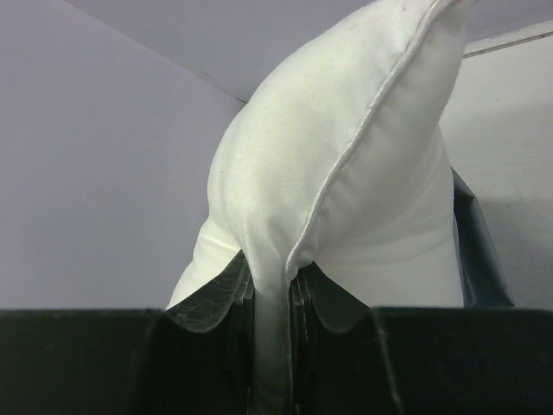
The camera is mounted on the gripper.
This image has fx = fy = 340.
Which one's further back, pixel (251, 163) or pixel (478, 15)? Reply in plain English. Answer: Pixel (478, 15) is the farther one.
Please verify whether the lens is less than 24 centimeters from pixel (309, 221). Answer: yes
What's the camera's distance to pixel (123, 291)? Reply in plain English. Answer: The camera is 81.7 centimeters from pixel (123, 291).
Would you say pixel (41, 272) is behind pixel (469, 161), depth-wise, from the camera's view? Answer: yes
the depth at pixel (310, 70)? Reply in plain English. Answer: About 13.0 centimeters.
